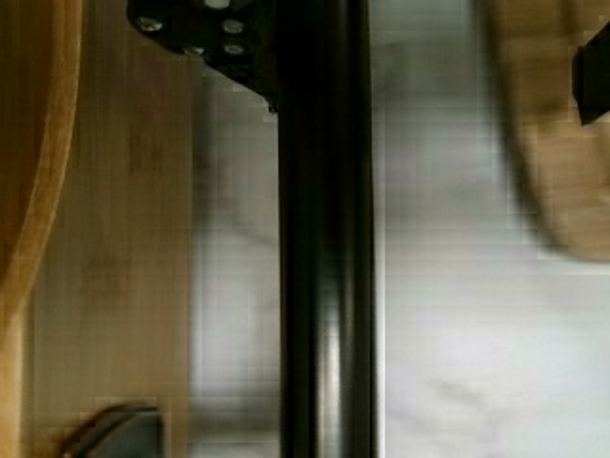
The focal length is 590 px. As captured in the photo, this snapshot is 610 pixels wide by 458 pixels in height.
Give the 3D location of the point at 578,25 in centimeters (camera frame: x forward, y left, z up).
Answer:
(19.4, -9.1, 6.7)

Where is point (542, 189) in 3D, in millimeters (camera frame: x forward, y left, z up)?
(193, -78, 13)

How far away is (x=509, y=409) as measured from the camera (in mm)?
205

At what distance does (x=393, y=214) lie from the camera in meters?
0.215

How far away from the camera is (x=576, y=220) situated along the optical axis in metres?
0.191

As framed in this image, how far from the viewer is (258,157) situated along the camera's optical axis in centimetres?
22.3

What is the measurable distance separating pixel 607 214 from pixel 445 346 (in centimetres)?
6.9

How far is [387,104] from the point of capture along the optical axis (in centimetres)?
21.9

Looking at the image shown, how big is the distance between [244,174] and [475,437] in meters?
0.126

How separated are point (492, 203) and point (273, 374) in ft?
0.331

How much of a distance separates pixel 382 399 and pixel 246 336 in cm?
5.4

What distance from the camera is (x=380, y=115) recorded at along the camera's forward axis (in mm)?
219

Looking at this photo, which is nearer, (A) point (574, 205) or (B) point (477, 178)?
(A) point (574, 205)

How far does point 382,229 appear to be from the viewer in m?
0.215

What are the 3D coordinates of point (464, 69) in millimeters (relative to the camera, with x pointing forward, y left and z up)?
(216, -59, 59)

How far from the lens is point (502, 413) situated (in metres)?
0.205

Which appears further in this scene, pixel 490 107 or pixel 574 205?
pixel 490 107

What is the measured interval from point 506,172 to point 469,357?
0.067 metres

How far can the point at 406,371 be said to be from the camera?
0.690 feet

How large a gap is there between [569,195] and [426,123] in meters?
0.056
